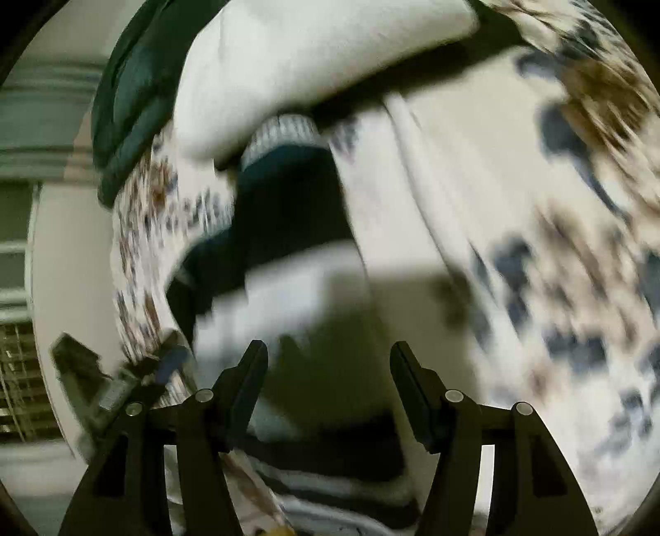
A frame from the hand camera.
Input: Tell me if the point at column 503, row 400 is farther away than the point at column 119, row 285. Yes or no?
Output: no
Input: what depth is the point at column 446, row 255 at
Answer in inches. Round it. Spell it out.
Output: five inches
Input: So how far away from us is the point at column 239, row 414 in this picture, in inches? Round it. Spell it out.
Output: three inches
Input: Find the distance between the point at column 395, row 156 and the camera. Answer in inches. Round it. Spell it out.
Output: five inches
